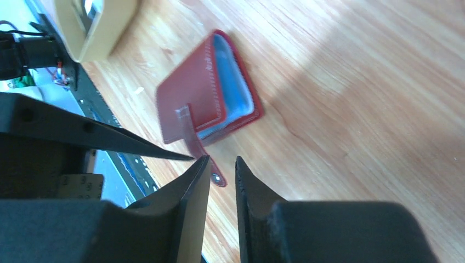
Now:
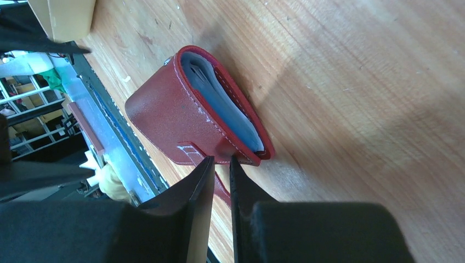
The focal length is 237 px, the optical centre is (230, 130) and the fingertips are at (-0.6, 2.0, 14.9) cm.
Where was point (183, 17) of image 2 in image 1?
[204, 30]
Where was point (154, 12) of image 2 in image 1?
[179, 30]
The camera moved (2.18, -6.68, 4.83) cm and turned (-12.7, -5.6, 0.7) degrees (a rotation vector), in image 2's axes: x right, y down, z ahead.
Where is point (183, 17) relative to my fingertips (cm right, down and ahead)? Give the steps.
Match in image 1: (204, 30)
Lens distortion: small
Without the rotation = (204, 30) rotated by (12.7, 5.6, -0.7) degrees = (224, -38)
Shift in y = -38 - 17 = -55 px
Pixels from centre = -38 - 130 = -168 px
Depth = (focal length * move down - pixels from centre * move ahead) / shift = (237 * (-6.68) - (-168) * 4.83) / (-55) = (-1583.16 - (-811.44)) / (-55) = -771.72 / (-55) = 14.0 cm
Right of the camera = (x - centre x) * depth / focal length = (183 - 230) * 14.0 / 237 = -2.8 cm
Down from the camera = (y - centre y) * depth / focal length = (17 - 130) * 14.0 / 237 = -6.7 cm
Offset = (right, down, depth) - fingertips = (-2.8, -6.7, 14.0) - (-0.6, 2.0, 14.9) = (-2.2, -8.7, -0.9) cm
Would the fingertips close on that exact spot? no
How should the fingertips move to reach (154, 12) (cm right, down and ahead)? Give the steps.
Match in image 1: (179, 30)
Lens distortion: small
Without the rotation = (179, 30) rotated by (12.7, 5.6, -0.7) degrees = (196, -36)
Shift in y = -36 - 12 = -48 px
Pixels from centre = -36 - 130 = -166 px
Depth = (focal length * move down - pixels from centre * move ahead) / shift = (237 * (-6.68) - (-166) * 4.83) / (-48) = (-1583.16 - (-801.78)) / (-48) = -781.38 / (-48) = 16.3 cm
Right of the camera = (x - centre x) * depth / focal length = (154 - 230) * 16.3 / 237 = -5.2 cm
Down from the camera = (y - centre y) * depth / focal length = (12 - 130) * 16.3 / 237 = -8.1 cm
Offset = (right, down, depth) - fingertips = (-5.2, -8.1, 16.3) - (-0.6, 2.0, 14.9) = (-4.6, -10.1, 1.4) cm
Would the fingertips close on that exact spot? no
